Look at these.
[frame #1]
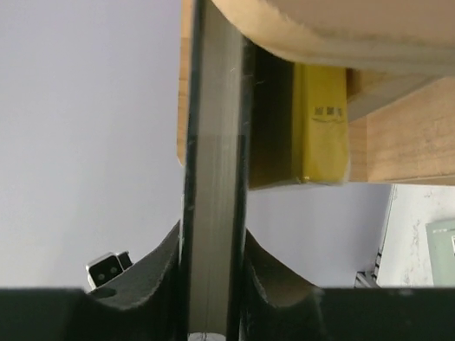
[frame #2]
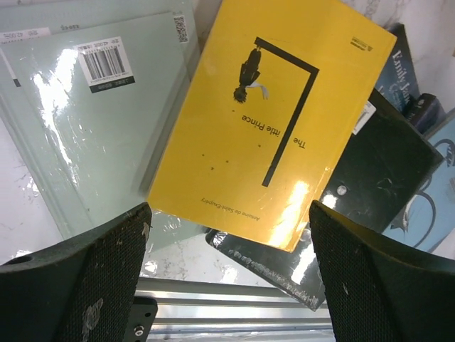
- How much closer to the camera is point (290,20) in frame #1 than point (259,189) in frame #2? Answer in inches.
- 7.3 inches
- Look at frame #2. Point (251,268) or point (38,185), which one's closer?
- Point (38,185)
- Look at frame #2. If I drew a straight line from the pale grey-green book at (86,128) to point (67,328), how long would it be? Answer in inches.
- About 6.8 inches
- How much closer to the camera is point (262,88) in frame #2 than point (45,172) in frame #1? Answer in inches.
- 19.2 inches
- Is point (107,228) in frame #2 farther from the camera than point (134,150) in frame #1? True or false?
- False
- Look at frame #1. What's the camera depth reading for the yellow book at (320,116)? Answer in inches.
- About 3.7 inches
